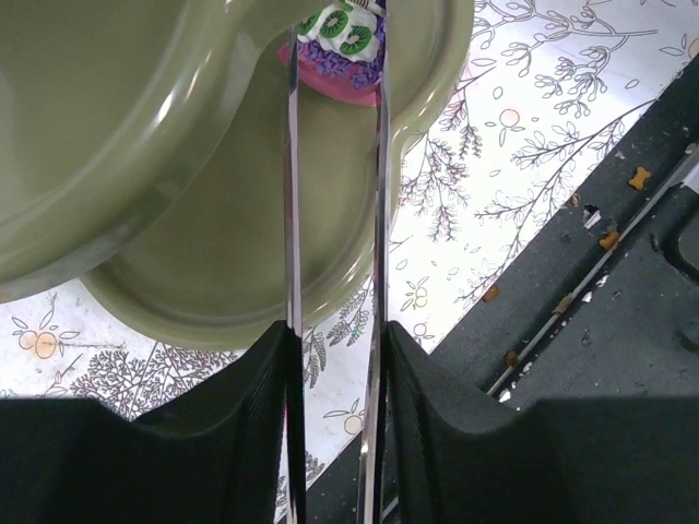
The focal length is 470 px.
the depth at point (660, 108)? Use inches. 9.2 inches
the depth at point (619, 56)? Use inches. 8.8 inches
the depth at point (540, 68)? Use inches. 8.9 inches
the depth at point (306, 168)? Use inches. 8.9 inches
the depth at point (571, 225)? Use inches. 9.1 inches
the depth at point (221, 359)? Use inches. 8.7 inches
